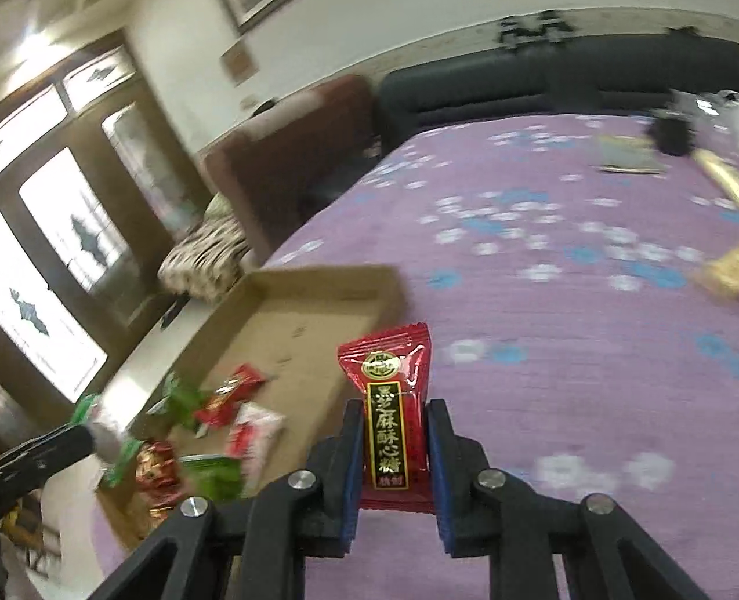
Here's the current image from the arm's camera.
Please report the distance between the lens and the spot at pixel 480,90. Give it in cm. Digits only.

120.2

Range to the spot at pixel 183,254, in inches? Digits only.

88.3

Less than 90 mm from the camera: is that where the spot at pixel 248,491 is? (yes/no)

No

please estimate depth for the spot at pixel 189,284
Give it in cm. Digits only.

212.4

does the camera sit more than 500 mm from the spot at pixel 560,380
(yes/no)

No

